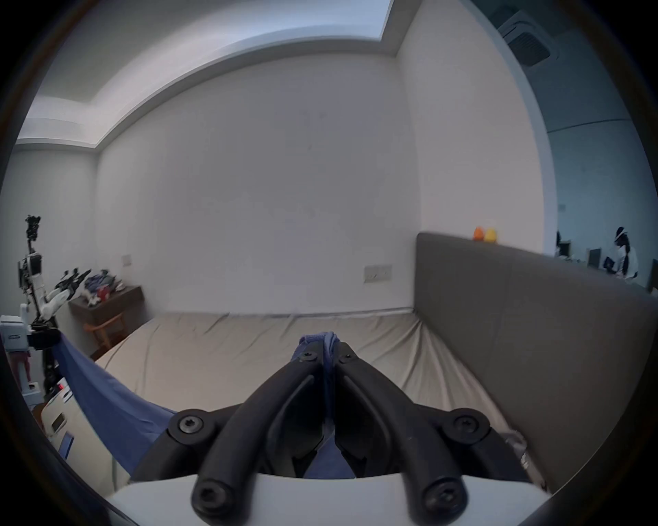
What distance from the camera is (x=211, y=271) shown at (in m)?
1.187

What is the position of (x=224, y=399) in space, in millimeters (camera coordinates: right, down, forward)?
(-395, 516, 546)

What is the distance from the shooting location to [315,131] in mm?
1010

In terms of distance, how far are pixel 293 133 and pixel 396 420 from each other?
1.306 meters

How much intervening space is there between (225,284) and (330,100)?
1409 millimetres

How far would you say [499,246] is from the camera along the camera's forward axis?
467 millimetres

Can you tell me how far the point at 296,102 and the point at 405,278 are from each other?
1.354 m

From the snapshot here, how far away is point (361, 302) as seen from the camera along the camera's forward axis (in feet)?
4.064

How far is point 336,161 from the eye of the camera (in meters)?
1.055

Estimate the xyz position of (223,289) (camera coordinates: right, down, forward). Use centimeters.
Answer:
(-73.2, 18.4, 121.4)

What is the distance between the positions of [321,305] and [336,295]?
0.384ft

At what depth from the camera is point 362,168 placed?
1.065 meters

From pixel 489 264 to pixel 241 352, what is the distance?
3.679 feet

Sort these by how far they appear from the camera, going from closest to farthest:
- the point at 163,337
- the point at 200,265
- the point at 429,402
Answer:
the point at 429,402 → the point at 163,337 → the point at 200,265

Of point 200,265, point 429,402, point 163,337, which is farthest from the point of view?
point 200,265

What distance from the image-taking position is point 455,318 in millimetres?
699

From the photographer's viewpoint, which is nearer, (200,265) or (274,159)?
(274,159)

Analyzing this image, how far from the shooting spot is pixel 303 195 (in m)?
1.098

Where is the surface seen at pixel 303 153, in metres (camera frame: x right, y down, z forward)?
(-0.151, -0.657, 1.043)

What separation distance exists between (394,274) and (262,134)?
1.231 meters

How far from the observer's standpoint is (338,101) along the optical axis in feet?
3.155

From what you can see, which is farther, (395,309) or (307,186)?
(395,309)

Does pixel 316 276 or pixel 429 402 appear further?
pixel 316 276
